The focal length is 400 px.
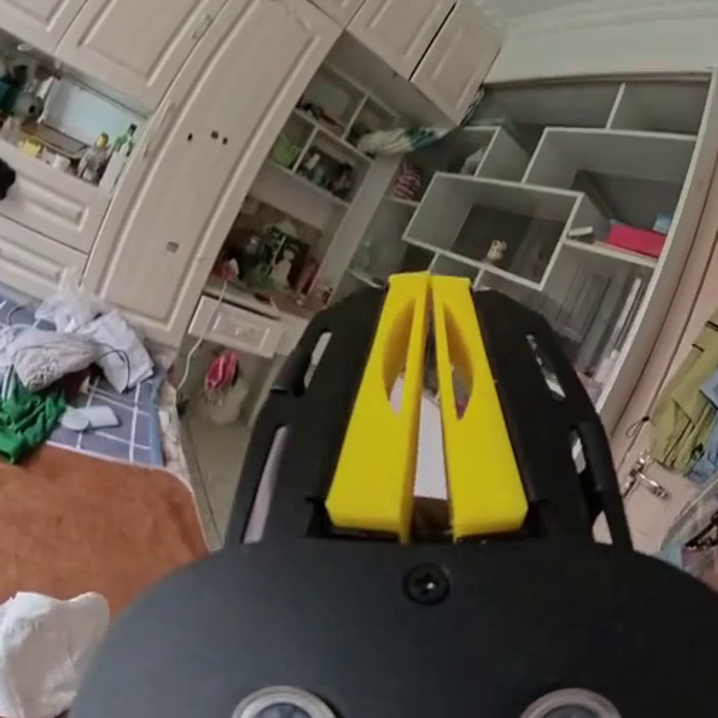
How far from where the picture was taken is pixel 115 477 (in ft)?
5.317

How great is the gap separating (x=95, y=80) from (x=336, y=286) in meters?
2.761

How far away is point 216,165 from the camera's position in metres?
2.470

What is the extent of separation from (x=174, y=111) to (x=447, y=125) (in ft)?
8.275

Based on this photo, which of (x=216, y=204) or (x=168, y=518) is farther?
(x=216, y=204)

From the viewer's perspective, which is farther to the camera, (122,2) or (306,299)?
(306,299)

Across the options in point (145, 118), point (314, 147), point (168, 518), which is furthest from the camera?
point (314, 147)

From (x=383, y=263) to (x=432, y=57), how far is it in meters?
2.074

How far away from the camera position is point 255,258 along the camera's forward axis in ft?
12.061

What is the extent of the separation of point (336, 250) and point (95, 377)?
256.1 cm

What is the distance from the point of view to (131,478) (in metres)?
1.673

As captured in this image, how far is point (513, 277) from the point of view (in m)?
2.658

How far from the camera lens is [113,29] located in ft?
5.466

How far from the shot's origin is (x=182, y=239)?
2582mm

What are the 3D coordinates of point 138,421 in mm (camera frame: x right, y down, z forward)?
(-1202, 376, 2075)

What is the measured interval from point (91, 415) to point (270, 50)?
8.267ft

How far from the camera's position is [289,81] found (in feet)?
7.965

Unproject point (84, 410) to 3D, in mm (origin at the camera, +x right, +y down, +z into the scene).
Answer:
(-1410, 317, 1859)

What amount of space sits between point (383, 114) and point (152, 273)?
8.915 ft

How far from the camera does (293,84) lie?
245.4 centimetres

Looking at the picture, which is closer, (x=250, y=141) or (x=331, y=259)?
(x=250, y=141)

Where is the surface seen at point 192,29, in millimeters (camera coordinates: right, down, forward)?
(-1181, -1983, 1907)

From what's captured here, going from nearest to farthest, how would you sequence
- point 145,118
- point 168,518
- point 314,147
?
point 168,518 < point 145,118 < point 314,147
